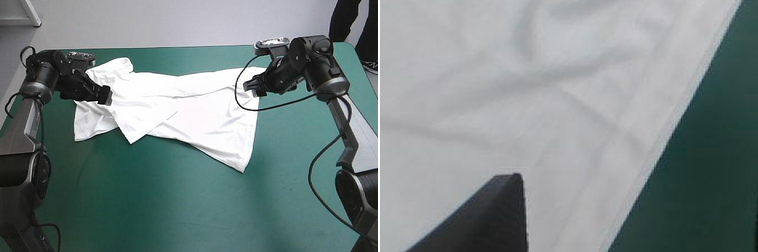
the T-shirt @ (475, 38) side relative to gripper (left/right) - Left.
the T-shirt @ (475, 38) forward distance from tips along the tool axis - 7.0 inches.
